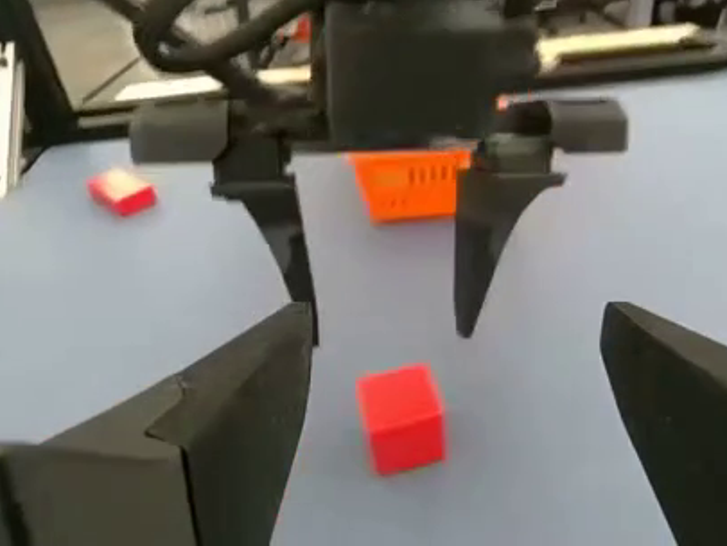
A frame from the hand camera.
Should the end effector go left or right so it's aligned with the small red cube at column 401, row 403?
left
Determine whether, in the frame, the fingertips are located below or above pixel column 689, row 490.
above
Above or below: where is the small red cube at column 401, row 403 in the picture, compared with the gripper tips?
below
